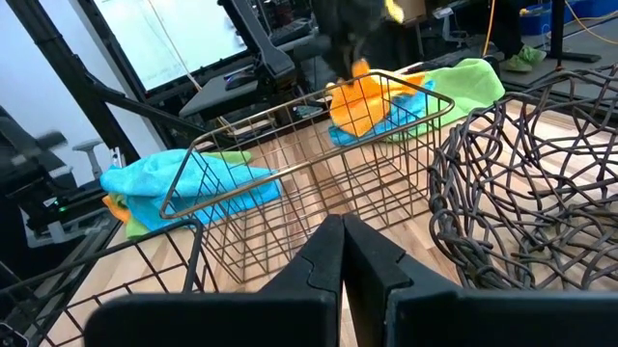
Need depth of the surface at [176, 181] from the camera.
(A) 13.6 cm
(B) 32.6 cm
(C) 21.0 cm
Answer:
B
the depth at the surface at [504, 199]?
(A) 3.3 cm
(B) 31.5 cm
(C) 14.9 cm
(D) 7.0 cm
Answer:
B
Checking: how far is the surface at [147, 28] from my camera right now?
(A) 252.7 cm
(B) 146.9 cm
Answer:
A
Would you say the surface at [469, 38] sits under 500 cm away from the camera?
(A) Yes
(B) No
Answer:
A
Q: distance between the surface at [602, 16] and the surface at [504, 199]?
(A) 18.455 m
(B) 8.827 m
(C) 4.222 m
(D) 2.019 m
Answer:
C
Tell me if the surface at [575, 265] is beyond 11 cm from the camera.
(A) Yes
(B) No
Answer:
A
